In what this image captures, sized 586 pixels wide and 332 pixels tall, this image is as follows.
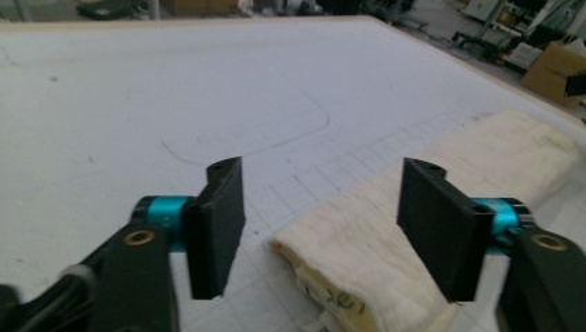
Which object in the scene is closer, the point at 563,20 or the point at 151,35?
the point at 151,35

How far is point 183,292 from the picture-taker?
0.435ft

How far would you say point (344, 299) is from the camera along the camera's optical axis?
127mm

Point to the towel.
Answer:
[375,234]

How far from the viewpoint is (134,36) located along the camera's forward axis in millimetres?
310

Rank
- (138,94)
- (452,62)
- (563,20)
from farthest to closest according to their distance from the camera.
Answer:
(563,20)
(452,62)
(138,94)

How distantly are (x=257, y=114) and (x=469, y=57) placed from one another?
10.702 feet

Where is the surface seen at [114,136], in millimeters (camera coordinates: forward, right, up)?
(197, -118, 19)

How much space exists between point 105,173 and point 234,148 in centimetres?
8.0

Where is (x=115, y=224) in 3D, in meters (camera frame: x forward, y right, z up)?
(0.150, -0.089, -0.030)

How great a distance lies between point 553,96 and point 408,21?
1.571 m

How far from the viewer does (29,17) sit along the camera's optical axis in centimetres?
136.0

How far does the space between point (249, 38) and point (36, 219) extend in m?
0.301

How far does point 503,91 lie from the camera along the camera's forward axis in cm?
42.9

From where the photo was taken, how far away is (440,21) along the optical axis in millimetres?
3634

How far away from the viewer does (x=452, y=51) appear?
2.836m

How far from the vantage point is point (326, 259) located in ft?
0.465

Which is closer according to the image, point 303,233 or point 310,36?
point 303,233
